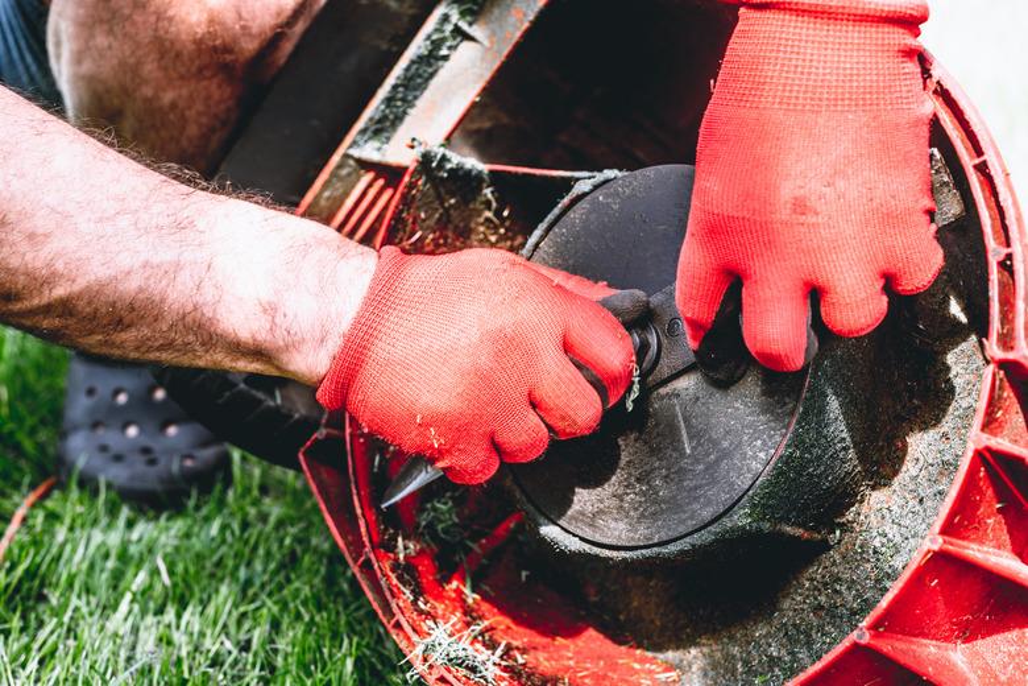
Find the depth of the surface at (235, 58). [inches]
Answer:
29.4 in.
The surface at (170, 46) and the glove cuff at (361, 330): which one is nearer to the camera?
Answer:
The glove cuff at (361, 330).
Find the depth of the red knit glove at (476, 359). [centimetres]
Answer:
59.2 cm.
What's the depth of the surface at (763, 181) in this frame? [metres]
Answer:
0.556 m.
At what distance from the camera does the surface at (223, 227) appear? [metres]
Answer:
0.626 m.
